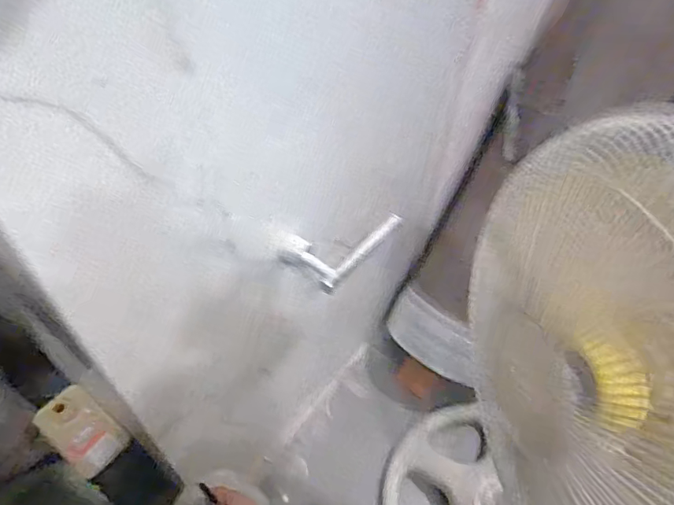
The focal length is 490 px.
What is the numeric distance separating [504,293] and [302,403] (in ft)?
2.031

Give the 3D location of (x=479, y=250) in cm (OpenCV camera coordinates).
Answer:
(16.3, -0.2, 55.4)

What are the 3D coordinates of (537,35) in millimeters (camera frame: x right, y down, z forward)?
(390, -422, 944)

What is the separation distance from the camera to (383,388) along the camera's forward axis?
3.723 feet

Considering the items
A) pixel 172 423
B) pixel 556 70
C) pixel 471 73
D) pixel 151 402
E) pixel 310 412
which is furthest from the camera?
pixel 310 412

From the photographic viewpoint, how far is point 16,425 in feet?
2.978

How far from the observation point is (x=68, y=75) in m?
0.302

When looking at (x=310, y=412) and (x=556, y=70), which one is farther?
(x=310, y=412)

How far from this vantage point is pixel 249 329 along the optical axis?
2.219ft

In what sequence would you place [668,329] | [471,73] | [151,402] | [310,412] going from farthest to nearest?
1. [310,412]
2. [471,73]
3. [151,402]
4. [668,329]

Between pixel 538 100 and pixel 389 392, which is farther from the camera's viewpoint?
pixel 389 392

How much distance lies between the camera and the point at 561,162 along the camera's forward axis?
0.479 metres

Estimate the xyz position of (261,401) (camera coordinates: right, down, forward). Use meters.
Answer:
(-0.125, 0.248, 0.809)

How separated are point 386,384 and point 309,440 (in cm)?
22.6

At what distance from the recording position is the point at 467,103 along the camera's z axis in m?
0.877

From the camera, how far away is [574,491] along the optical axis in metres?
0.420

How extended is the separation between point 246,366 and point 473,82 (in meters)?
0.606

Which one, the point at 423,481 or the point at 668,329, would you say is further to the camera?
the point at 423,481

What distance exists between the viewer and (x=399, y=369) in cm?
116.3

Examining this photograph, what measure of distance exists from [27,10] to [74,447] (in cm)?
74.3

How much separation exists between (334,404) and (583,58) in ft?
2.775

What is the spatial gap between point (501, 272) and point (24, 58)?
45.2cm

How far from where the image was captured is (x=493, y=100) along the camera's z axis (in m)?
0.988
